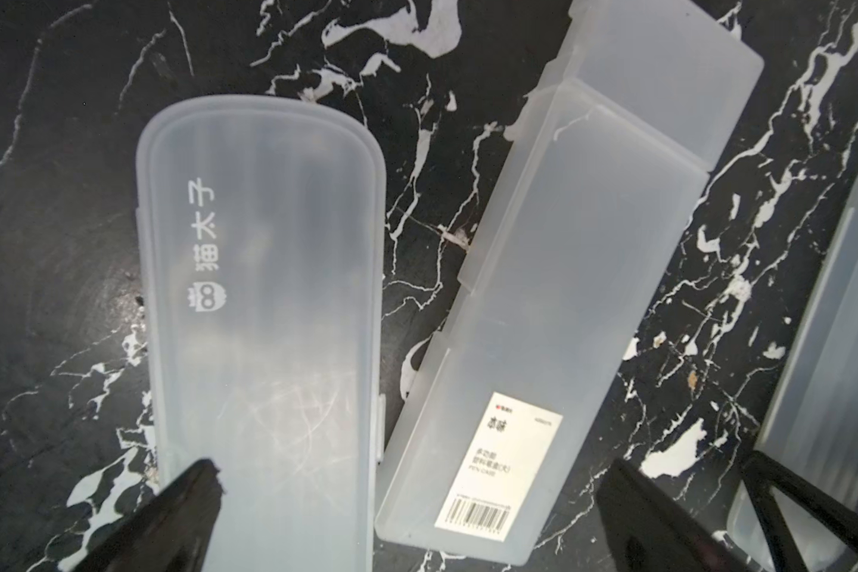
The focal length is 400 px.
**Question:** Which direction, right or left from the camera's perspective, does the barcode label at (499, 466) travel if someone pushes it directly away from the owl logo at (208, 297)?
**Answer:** right

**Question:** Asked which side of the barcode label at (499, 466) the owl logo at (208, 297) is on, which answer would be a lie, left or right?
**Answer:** right

